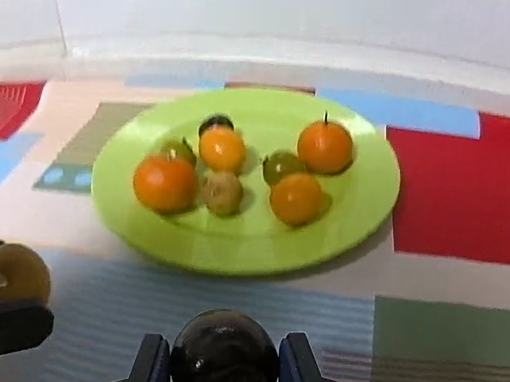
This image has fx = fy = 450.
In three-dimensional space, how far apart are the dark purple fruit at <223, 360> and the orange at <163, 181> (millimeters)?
176 mm

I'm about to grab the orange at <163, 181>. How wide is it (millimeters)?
40 mm

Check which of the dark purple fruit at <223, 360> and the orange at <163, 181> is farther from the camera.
the orange

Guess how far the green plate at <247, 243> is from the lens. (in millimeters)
259 mm

